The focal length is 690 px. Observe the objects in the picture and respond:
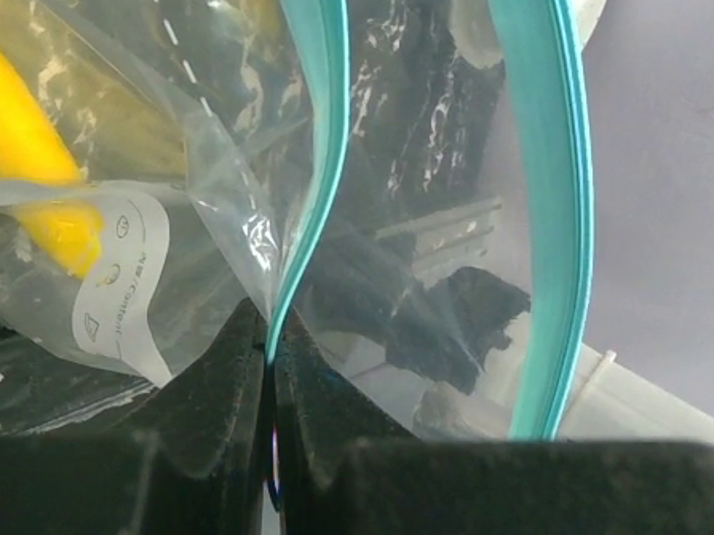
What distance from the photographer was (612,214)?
0.753 metres

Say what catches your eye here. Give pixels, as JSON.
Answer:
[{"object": "small white label", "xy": [126, 275]}, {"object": "teal zipper", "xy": [315, 82]}]

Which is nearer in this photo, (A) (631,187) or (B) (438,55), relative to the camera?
(B) (438,55)

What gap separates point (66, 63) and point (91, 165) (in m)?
0.049

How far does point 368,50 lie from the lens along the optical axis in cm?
50.8

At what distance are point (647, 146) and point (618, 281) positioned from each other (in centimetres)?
14.5

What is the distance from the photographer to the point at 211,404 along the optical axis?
88mm

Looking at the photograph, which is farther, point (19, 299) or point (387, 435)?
point (19, 299)

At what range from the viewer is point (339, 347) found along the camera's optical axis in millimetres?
572

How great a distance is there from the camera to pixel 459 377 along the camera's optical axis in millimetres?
518

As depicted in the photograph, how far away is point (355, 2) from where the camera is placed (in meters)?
0.470

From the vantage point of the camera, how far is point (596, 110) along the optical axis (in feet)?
2.416

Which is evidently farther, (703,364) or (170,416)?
(703,364)

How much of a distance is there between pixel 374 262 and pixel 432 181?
0.122m

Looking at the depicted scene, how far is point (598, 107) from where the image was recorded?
2.413ft

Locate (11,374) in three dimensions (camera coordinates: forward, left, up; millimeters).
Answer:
(353, 184, -58)

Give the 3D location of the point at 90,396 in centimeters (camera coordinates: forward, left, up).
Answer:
(40.6, 16.2, -7.8)

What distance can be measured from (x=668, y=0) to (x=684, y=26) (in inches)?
1.13
